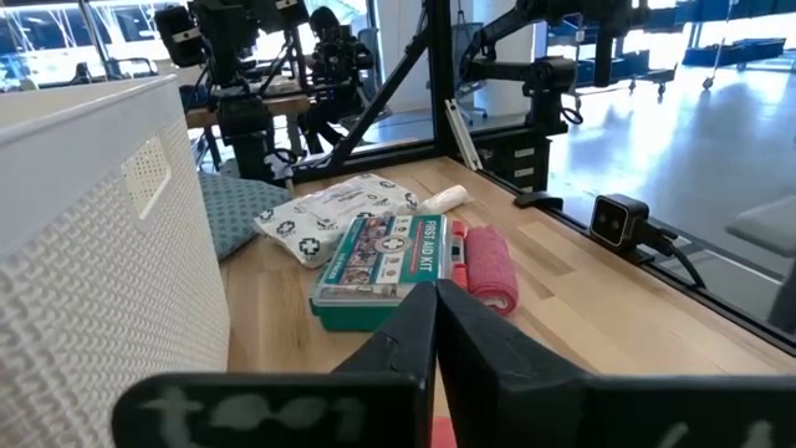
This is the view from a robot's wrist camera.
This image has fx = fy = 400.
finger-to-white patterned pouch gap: 38.8 cm
